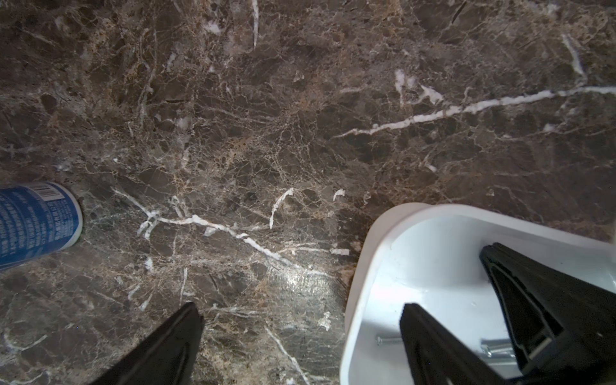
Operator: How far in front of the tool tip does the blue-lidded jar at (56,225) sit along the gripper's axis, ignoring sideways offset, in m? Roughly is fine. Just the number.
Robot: 0.10
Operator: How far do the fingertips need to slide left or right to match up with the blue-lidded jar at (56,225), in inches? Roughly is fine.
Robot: left by 9
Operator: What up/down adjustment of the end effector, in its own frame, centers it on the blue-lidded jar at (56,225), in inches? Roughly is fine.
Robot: down by 1
